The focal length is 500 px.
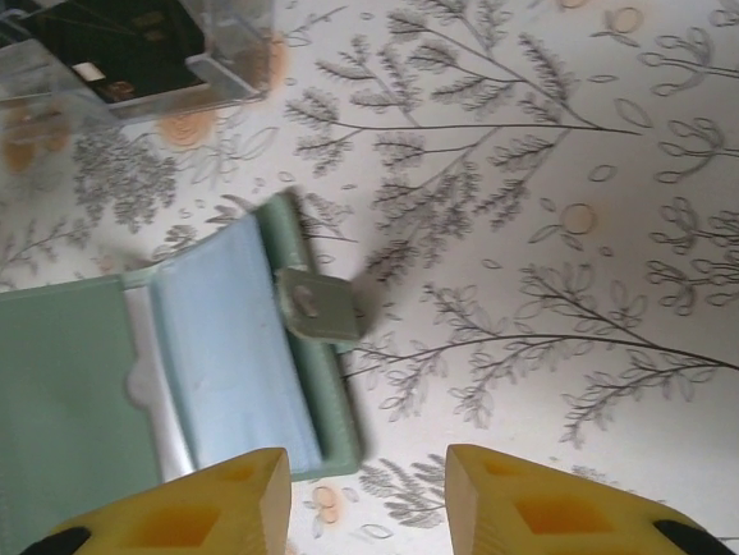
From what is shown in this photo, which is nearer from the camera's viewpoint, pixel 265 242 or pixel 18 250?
pixel 265 242

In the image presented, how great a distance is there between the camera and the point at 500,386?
0.499ft

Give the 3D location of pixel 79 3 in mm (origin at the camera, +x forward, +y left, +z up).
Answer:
(180, 106, 101)

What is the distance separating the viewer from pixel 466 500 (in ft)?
0.257

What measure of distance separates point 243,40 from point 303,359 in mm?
123

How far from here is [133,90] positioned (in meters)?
0.215

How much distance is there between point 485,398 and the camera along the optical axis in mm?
155

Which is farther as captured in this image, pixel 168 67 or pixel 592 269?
pixel 168 67

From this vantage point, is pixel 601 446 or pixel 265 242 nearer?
pixel 601 446

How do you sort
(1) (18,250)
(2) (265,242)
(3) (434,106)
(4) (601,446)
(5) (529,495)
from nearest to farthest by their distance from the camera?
(5) (529,495) → (4) (601,446) → (3) (434,106) → (2) (265,242) → (1) (18,250)

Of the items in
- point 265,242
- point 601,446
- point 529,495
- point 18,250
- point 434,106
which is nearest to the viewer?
point 529,495

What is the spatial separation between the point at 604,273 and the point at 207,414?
164 mm

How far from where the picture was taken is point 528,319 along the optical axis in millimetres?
148

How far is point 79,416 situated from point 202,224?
9.3 cm

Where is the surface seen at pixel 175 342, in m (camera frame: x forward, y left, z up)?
(0.223, 0.087, -0.029)

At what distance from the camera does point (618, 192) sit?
13.7cm

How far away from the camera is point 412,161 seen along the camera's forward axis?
0.167 meters

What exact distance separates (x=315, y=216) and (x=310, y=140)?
29 mm

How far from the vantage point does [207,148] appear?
21.4 centimetres

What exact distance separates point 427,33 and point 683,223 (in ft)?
0.319

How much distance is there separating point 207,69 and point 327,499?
164mm

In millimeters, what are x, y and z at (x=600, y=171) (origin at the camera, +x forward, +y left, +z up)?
(139, -64, 29)

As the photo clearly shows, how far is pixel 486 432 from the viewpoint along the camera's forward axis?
154 millimetres
